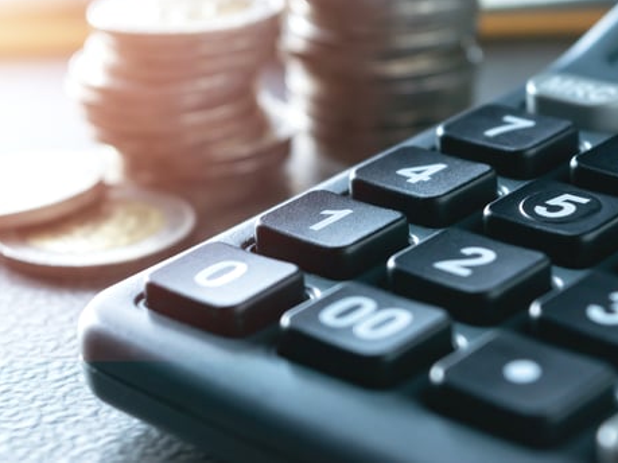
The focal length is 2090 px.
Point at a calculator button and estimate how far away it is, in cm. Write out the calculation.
Location: (523, 389)
Opposite edges: (430, 380), (613, 397)
Span in pixels = sqrt((613 - 430)^2 + (397 - 380)^2) = 184 px
Actual span ≈ 1.7 cm
Depth = focal length * actual span / span in pixels = 2090 * 1.7 / 184 = 19.3 cm
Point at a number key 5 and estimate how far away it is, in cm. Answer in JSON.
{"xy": [563, 222], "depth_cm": 21.8}
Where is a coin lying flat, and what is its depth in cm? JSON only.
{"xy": [104, 233], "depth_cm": 26.1}
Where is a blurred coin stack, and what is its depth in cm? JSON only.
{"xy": [379, 38], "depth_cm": 28.6}
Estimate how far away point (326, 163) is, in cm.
28.8
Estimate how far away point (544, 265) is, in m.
0.21
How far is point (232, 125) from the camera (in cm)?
27.9
